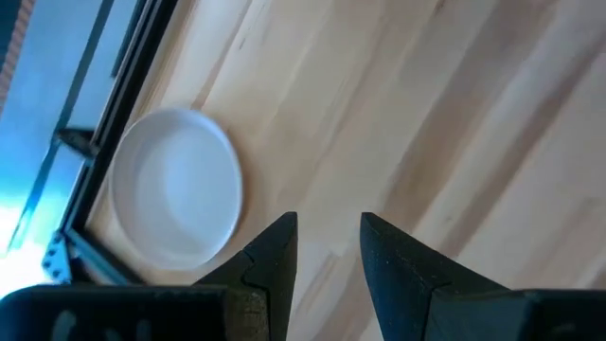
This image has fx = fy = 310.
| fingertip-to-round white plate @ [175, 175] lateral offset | left 6.6 inches |
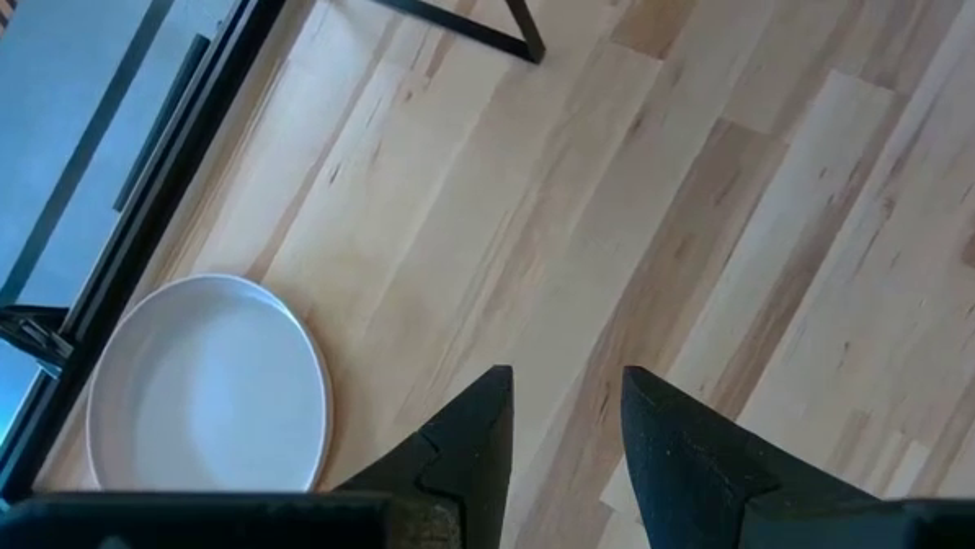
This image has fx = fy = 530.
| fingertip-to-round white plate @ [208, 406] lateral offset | left 9.1 inches |
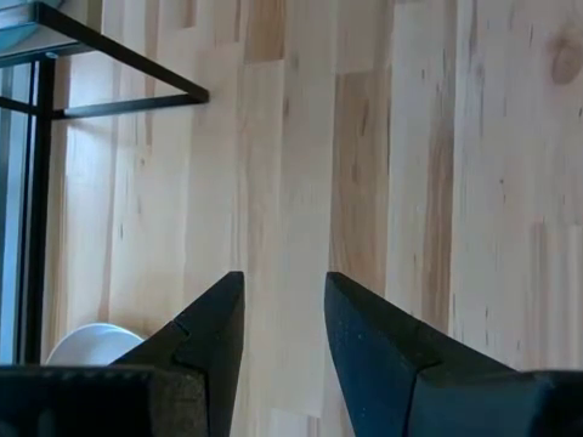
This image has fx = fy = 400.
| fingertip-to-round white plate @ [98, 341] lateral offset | left 6.6 inches |
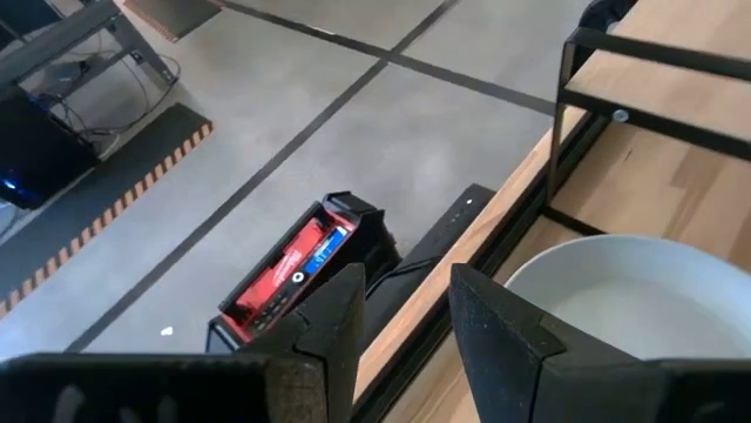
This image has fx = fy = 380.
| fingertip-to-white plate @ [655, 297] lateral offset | right 7.6 inches |
